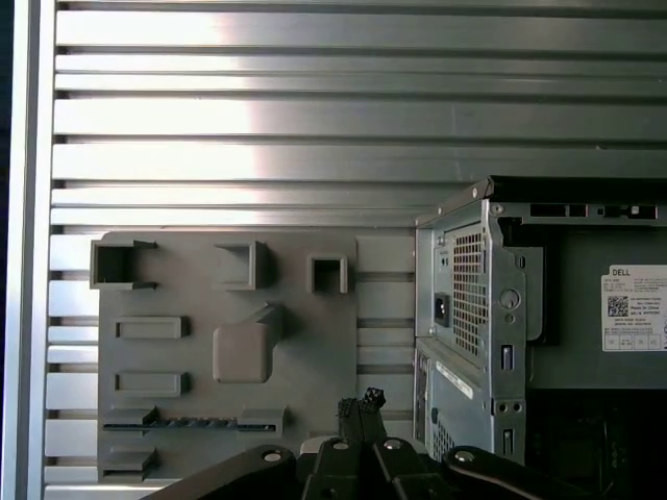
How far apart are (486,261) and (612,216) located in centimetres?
6.4

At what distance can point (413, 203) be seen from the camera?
1.183ft

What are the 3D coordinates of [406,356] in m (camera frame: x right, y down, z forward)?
(0.065, 0.087, 0.357)

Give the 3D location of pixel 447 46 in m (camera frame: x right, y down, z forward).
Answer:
(0.103, -0.186, 0.365)

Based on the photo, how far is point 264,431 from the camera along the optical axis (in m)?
0.33

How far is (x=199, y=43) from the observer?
364 mm

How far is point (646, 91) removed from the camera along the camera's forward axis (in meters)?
0.36

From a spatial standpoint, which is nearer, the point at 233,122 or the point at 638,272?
the point at 638,272

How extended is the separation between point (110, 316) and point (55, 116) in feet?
0.61

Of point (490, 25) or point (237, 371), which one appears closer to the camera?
point (237, 371)

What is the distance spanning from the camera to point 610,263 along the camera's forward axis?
0.20 metres

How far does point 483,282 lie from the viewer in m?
0.20

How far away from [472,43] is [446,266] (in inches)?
8.17

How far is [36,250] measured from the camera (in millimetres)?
358

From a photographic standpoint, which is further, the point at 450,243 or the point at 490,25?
the point at 490,25

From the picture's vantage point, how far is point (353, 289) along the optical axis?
0.35 meters

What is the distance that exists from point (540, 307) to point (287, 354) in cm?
21.7
